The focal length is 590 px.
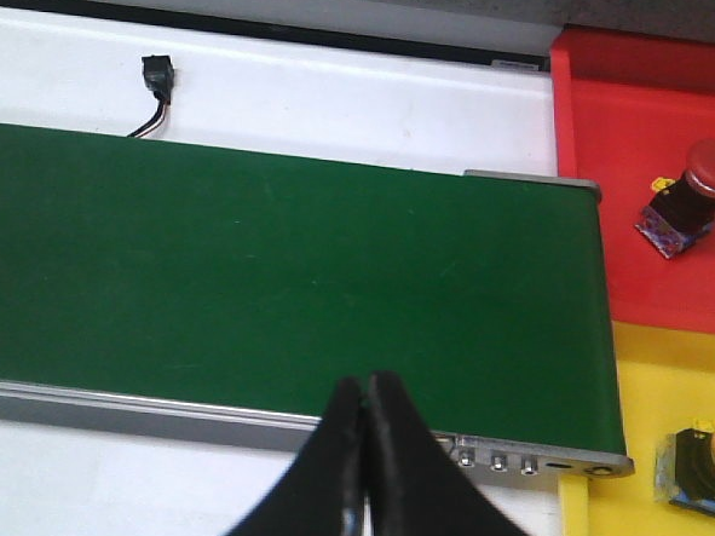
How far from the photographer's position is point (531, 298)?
30.4 cm

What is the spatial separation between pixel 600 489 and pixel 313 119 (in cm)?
31.2

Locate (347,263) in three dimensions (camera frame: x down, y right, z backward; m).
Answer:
(-0.003, -0.005, -0.311)

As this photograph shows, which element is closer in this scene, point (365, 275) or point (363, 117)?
point (365, 275)

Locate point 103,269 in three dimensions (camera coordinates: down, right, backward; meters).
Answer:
(0.001, -0.128, -0.304)

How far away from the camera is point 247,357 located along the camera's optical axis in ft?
0.932

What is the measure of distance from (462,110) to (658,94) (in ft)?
0.519

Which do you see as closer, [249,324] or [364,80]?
[249,324]

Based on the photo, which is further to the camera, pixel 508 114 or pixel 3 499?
pixel 508 114

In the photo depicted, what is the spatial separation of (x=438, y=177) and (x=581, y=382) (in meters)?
0.134

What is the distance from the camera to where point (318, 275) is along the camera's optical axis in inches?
12.09

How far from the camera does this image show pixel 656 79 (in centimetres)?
46.8

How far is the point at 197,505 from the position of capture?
31.5 centimetres

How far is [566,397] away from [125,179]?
25.6 cm

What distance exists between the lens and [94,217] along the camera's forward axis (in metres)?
0.319

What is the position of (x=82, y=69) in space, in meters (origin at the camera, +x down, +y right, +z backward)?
(-0.155, -0.214, -0.469)

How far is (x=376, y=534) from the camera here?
8.3 cm

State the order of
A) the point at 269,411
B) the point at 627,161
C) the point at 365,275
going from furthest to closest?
the point at 627,161
the point at 365,275
the point at 269,411

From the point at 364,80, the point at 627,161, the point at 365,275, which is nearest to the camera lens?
the point at 365,275

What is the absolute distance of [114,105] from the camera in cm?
45.1

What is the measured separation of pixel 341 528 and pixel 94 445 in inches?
12.01

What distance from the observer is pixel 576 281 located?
0.310m

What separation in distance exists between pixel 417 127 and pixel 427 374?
0.757 ft
